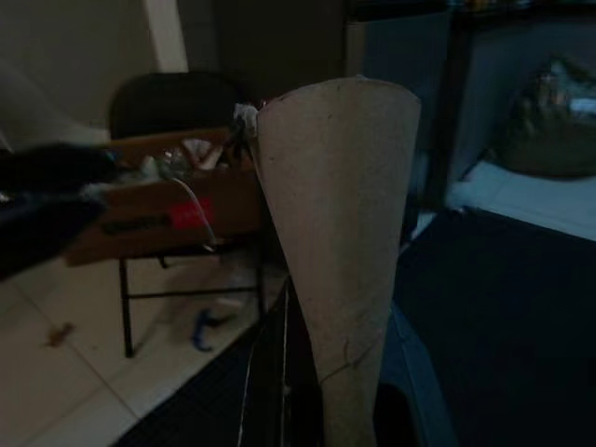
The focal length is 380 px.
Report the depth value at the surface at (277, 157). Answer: It's roughly 2.7 inches from the lens.
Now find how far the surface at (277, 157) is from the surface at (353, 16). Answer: My estimate is 35.5 inches.
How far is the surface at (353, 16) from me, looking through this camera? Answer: 33.2 inches or so.
